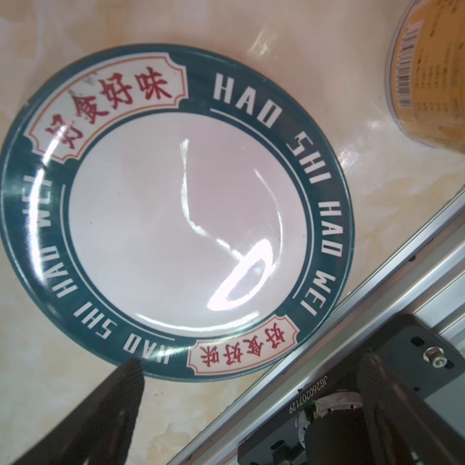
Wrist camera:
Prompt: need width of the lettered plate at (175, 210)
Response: ~0.178 m

